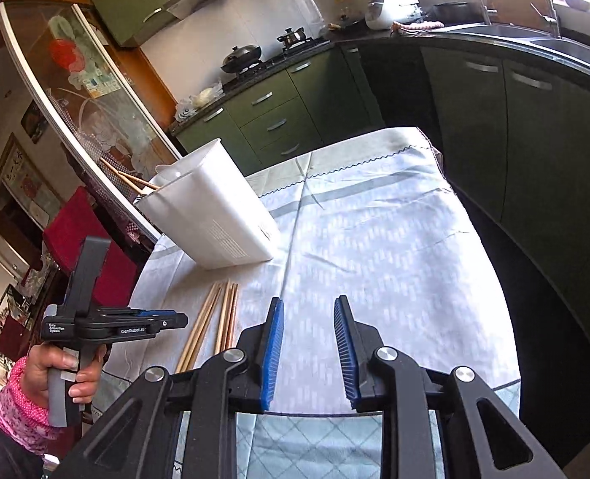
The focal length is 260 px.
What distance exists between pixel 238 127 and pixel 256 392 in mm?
1769

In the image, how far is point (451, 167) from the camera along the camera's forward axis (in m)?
1.012

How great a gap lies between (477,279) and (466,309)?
3.2 cm

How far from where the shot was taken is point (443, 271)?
212 millimetres

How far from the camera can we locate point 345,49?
4.151 ft

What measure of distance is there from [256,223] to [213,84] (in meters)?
1.886

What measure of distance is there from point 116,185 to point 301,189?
98.9cm

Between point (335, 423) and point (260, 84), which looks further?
point (260, 84)

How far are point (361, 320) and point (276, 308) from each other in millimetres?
139

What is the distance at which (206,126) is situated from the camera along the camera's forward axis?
1.542m

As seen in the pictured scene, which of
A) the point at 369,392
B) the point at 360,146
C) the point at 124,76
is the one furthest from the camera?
the point at 124,76

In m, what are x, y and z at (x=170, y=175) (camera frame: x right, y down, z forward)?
(-0.165, -0.085, 0.309)

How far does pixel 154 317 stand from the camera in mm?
250

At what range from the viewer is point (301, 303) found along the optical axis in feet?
0.870

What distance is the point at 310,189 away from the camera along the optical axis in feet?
1.296

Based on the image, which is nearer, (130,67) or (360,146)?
(360,146)

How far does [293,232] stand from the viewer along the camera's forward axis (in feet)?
1.138

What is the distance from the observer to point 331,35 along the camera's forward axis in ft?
4.799

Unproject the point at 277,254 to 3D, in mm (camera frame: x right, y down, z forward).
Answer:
(-23, 20, 335)

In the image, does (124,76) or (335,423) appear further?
(124,76)

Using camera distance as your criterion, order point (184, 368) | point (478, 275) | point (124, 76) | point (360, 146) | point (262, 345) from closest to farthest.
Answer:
point (262, 345), point (478, 275), point (184, 368), point (360, 146), point (124, 76)

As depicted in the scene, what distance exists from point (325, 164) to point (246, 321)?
282mm

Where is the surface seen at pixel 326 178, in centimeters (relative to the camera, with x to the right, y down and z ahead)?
(4.8, -9.4, 39.4)
